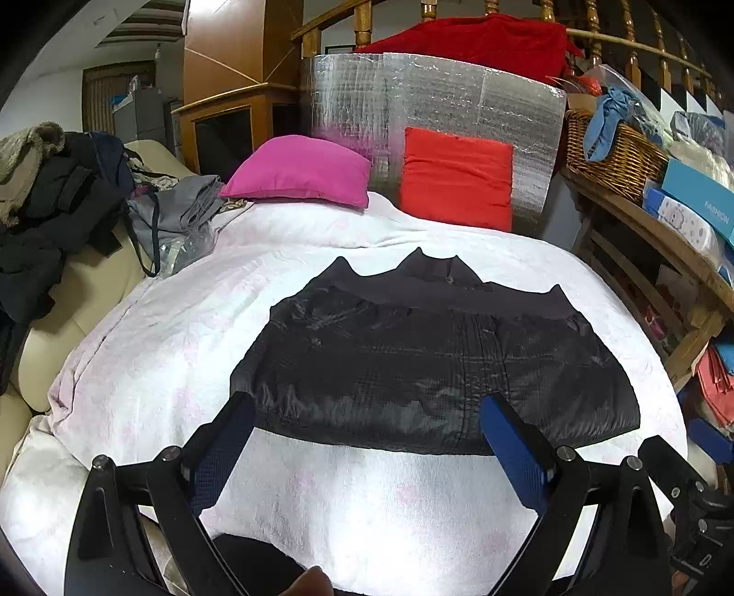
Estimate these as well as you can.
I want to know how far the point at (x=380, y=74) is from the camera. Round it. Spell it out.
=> Seventy-one centimetres
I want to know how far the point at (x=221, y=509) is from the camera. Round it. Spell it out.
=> Twenty centimetres
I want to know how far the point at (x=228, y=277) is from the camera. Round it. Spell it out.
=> Fifty centimetres
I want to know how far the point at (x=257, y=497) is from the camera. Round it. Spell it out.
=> Twenty-two centimetres
